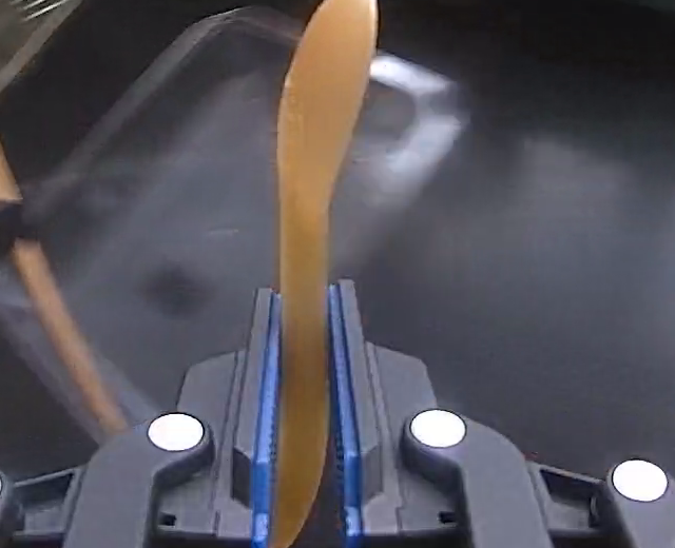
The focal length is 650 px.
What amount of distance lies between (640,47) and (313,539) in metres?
0.364

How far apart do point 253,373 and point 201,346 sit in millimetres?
290

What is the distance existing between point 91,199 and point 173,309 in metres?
0.110

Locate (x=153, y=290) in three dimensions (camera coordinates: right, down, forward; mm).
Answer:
(-116, 12, 399)

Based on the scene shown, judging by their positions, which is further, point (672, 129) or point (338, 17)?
point (672, 129)

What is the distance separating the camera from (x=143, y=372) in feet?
1.230

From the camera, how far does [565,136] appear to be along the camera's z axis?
0.374m

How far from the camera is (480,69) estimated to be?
41.1cm

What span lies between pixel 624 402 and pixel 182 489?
28.6cm

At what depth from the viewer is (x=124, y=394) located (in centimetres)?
37.1

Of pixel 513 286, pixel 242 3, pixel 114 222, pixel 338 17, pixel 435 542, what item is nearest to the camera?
pixel 435 542

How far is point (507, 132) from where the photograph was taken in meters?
0.386

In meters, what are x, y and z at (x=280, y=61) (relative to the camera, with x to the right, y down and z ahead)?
(-0.040, -0.149, 0.436)

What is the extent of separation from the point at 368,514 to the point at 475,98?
369 mm

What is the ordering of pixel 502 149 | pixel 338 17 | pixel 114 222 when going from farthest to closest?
pixel 114 222
pixel 502 149
pixel 338 17

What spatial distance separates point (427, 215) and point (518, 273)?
0.065 m

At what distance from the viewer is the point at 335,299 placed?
0.368 feet

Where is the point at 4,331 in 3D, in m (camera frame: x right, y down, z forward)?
(-0.234, 0.049, 0.418)

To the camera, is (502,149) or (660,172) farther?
(502,149)

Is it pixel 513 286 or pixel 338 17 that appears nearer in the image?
pixel 338 17

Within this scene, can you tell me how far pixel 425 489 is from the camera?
7.7cm

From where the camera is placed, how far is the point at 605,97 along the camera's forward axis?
14.82 inches

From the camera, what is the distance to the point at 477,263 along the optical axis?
0.358m
